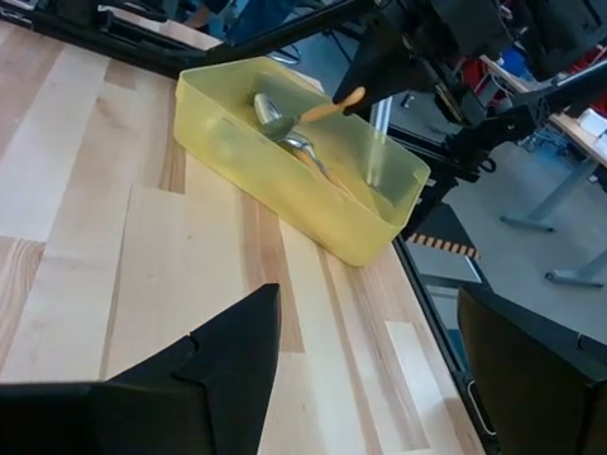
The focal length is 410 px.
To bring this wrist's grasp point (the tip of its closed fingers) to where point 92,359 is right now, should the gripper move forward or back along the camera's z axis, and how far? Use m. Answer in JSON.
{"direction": "forward", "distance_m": 0.131}

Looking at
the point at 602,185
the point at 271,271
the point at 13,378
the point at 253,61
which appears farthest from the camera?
the point at 602,185

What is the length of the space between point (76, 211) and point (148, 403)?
0.993 feet

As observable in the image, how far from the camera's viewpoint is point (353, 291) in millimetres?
376

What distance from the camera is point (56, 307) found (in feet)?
0.824

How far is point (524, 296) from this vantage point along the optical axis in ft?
7.654

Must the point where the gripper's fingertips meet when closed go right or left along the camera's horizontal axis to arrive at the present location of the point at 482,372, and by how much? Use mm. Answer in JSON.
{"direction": "right", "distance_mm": 22}

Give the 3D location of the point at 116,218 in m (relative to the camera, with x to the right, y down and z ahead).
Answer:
(-0.141, -0.007, 0.321)

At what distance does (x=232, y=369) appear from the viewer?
7.0cm

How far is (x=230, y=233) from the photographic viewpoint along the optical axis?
14.22 inches

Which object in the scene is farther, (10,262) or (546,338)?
(10,262)

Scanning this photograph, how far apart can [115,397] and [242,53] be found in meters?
0.520

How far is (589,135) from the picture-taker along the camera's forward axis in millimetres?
2807

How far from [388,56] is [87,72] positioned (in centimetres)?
31.4

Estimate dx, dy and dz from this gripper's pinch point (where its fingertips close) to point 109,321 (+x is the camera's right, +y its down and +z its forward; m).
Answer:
(-0.137, 0.038, 0.151)

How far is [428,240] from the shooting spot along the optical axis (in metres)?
2.233

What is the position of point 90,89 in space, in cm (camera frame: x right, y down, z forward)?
(-21.1, -13.8, 42.2)

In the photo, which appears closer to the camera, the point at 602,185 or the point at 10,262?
the point at 10,262

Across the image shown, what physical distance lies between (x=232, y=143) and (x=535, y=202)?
154.84 inches

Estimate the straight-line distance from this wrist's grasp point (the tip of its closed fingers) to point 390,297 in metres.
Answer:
0.296

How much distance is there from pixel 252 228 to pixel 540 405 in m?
0.325

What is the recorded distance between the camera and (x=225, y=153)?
1.301ft

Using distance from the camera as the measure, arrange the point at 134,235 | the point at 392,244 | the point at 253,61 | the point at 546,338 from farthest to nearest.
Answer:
the point at 253,61 → the point at 392,244 → the point at 134,235 → the point at 546,338

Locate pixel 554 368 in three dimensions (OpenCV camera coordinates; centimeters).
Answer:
(4.1, 2.3, 6.4)

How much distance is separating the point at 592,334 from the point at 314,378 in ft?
9.110

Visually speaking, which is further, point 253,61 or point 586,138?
point 586,138

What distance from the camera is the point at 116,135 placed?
1.278ft
